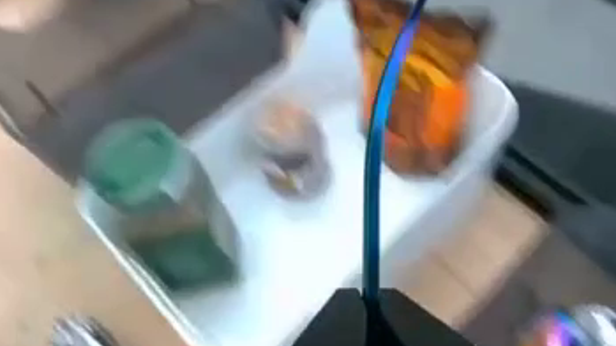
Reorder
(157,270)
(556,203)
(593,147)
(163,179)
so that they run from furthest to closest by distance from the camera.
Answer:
1. (593,147)
2. (556,203)
3. (157,270)
4. (163,179)

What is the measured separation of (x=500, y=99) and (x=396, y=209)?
9.2cm

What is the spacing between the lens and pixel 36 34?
0.415m

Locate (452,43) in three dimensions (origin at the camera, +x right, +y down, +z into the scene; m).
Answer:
(0.066, -0.059, 0.265)

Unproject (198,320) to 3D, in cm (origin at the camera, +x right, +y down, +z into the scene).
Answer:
(-6.3, 8.4, 32.1)

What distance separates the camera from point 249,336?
0.311 meters

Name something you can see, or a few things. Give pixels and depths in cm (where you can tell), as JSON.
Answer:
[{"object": "orange packet", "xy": [422, 78], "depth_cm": 28.7}, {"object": "spoon", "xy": [375, 140]}, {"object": "bin", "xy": [475, 140]}, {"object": "green-capped jar", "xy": [157, 210], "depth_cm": 25.6}]

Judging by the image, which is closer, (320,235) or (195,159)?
(195,159)

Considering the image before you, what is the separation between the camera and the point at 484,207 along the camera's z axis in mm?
334

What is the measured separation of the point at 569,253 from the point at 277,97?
18.4 cm

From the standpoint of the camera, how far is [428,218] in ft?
0.891

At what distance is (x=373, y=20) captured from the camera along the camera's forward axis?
0.289 metres

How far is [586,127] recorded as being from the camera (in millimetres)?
762

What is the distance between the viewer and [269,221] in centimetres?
35.2

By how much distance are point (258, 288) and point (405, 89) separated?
0.454 feet

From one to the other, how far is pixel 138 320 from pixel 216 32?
180mm

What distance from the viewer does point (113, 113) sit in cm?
34.1

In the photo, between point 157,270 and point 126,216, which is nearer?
point 126,216
